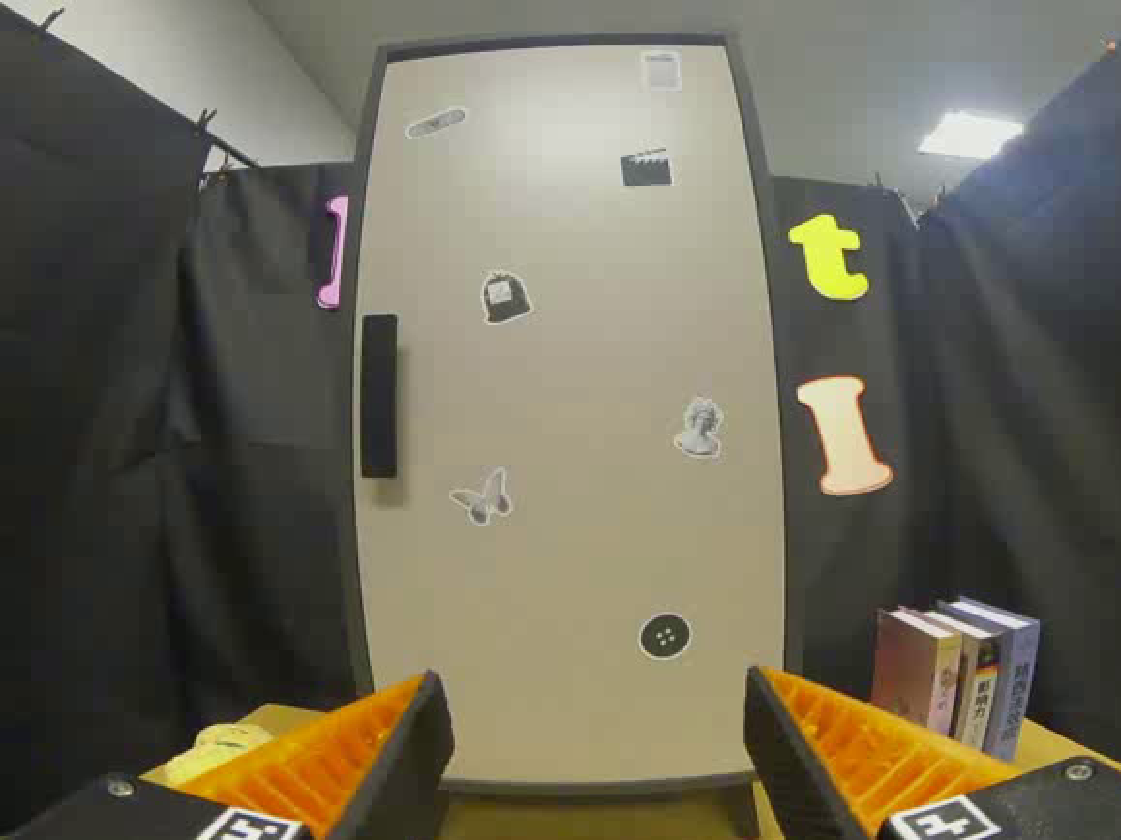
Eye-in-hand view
Estimate the closed cabinet door's real width, not how big it looks in the image. Give it in metres. No need to be exact. Somewhere near 0.33 m.
Checking: how far is the closed cabinet door from my camera right now (metres)? No need to be exact. Estimated at 0.49 m.
